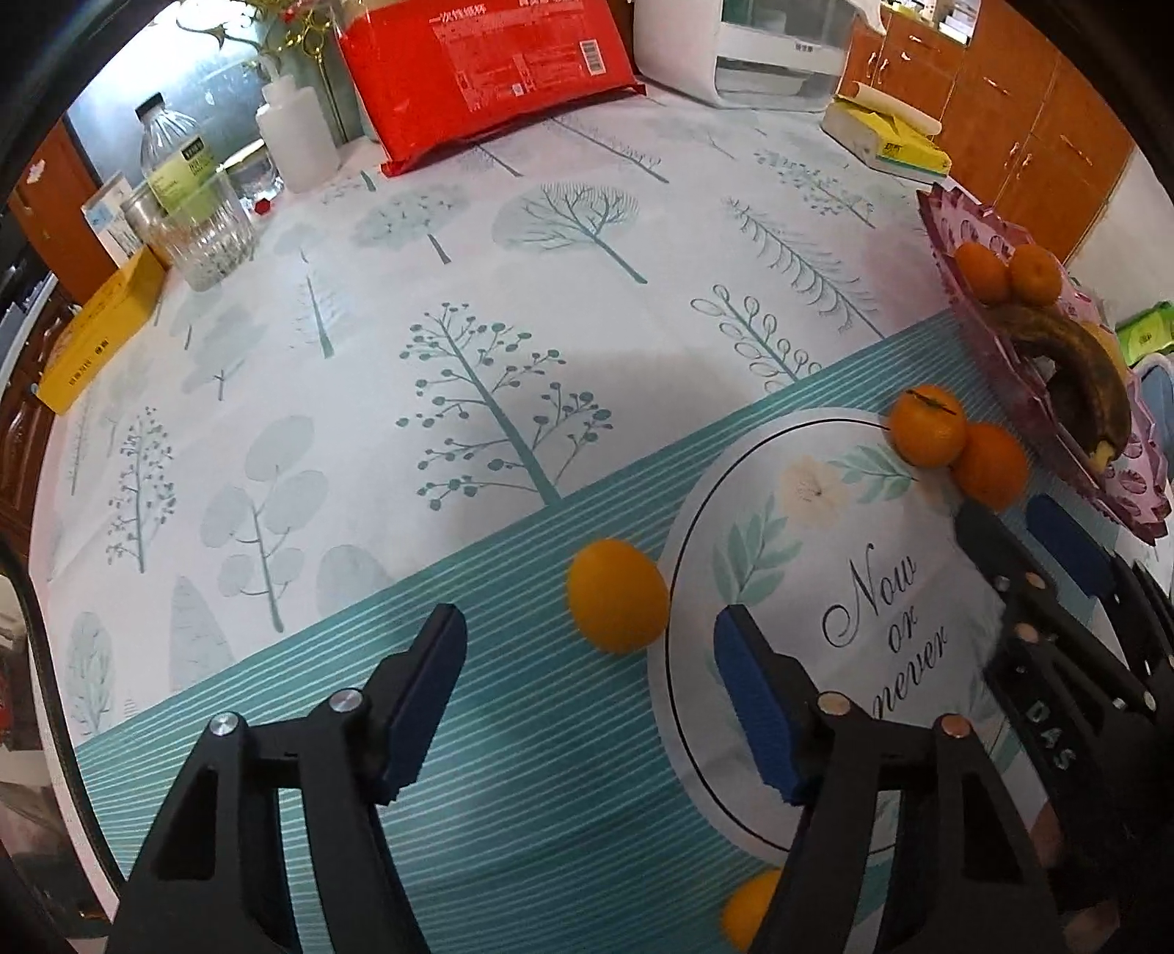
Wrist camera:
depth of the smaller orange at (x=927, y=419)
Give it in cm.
Roughly 15.3 centimeters.
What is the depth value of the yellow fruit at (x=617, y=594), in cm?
13.2 centimeters, roughly.
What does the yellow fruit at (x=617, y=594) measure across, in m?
I'd put it at 0.030 meters.
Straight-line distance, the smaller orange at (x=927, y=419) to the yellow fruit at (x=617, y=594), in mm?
It's about 155 millimeters.
